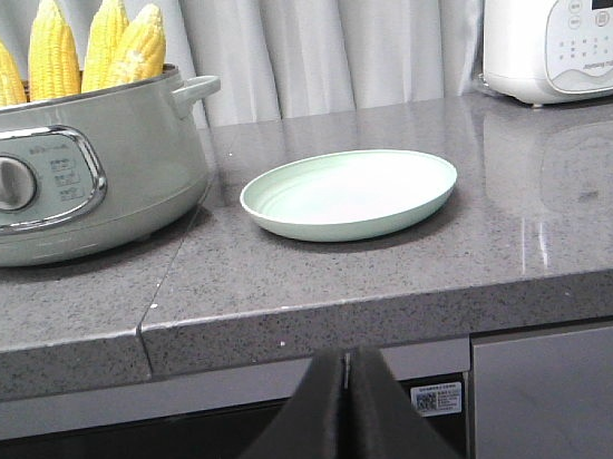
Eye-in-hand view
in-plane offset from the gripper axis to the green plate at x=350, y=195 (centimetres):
right: 0.7; down: 7.2
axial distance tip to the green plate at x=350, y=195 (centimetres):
42.3
